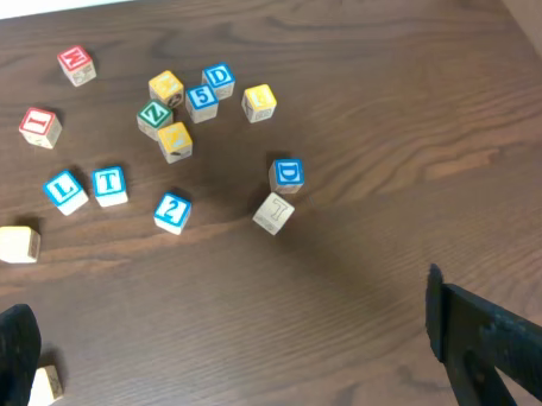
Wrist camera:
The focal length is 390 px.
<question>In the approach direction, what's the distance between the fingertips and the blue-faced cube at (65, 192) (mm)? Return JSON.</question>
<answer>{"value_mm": 281}</answer>
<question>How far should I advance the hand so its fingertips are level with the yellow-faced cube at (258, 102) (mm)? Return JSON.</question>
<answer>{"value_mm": 384}</answer>
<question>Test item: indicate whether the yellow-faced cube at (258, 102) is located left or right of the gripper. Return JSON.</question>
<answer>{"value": "right"}</answer>
